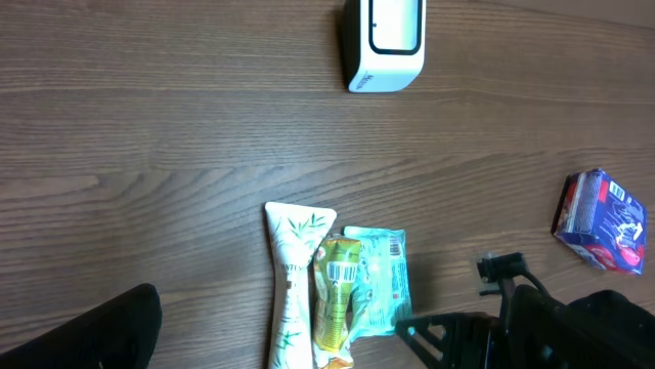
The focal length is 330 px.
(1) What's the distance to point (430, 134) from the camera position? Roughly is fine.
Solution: 0.48 meters.
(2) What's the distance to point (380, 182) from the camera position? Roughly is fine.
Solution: 0.44 meters.
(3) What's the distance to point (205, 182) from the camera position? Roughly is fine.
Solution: 0.36 meters.
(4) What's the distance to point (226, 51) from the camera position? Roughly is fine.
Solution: 0.39 meters.
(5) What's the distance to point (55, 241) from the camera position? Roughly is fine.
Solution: 0.31 meters.
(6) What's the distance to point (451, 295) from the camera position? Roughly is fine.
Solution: 0.46 meters.
